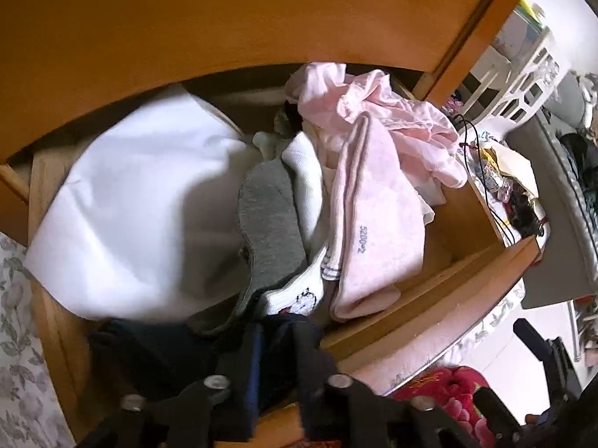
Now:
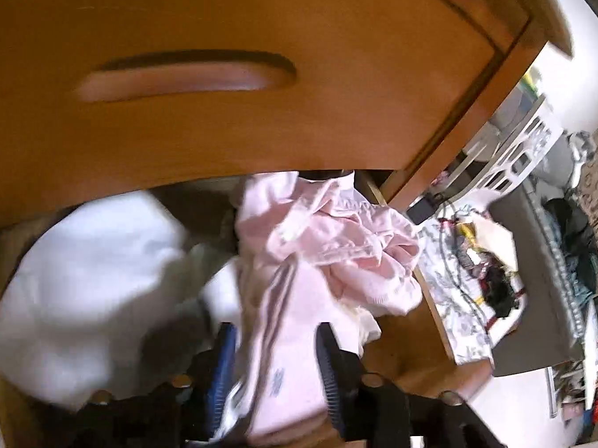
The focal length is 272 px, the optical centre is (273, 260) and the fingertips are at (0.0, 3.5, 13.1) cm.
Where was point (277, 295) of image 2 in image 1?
[354, 149]
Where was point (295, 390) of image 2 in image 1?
[377, 250]
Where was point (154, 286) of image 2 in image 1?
[221, 170]
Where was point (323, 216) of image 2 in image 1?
[372, 102]
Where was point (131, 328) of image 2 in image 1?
[203, 206]
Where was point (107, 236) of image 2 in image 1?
[165, 133]
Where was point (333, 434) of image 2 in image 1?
[415, 299]
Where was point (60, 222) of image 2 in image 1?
[111, 128]
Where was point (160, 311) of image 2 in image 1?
[232, 190]
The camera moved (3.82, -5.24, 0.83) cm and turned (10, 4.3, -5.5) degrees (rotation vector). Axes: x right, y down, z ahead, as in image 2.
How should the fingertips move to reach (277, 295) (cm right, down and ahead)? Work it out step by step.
Match in image 1: (354, 149)
Lens distortion: too large to triangulate
Depth ≈ 14.6 cm
Right of the camera = (x − centre x) × depth ÷ focal length = (277 − 273) × 14.6 ÷ 272 = 0.2 cm
Down from the camera = (y − centre y) × depth ÷ focal length = (295 − 260) × 14.6 ÷ 272 = 1.9 cm
Offset = (right, down, depth) − fingertips = (0.2, 1.9, 14.6) − (0.0, 3.5, 13.1) = (0.2, -1.6, 1.5) cm
Between the fingers? no
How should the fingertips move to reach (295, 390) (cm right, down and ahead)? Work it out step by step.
Match in image 1: (377, 250)
Lens distortion: too large to triangulate
Depth ≈ 15.4 cm
Right of the camera ≈ 1.4 cm
Down from the camera ≈ 8.0 cm
Offset = (right, down, depth) − fingertips = (1.4, 8.0, 15.4) − (0.0, 3.5, 13.1) = (1.4, 4.5, 2.3) cm
Between the fingers? no
